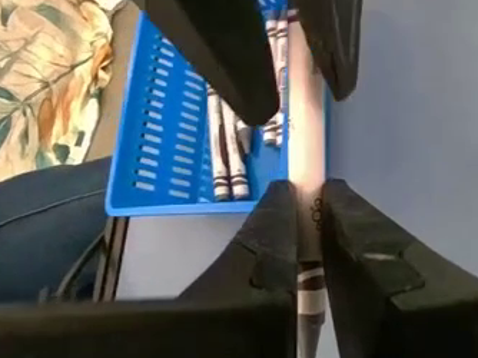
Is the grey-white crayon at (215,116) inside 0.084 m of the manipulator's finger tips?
Nope
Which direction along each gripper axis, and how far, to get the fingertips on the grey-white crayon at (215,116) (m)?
Left by 0.040 m / down by 0.037 m / forward by 0.172 m
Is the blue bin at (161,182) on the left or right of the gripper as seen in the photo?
Left
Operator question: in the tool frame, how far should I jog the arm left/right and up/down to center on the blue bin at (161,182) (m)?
Left by 0.070 m / down by 0.066 m
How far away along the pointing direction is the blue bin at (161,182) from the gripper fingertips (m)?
0.142 m
